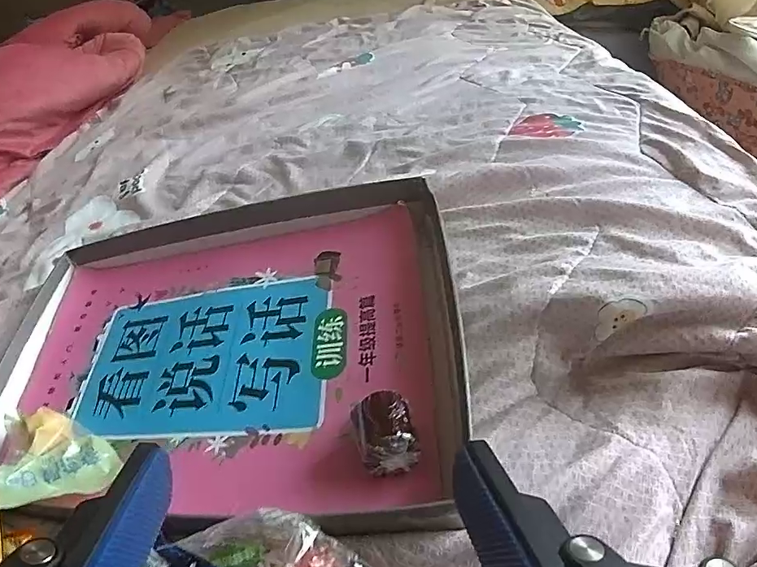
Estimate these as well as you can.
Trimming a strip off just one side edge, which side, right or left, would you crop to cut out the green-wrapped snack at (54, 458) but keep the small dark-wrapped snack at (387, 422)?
left
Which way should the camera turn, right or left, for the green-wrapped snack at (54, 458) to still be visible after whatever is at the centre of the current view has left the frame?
left
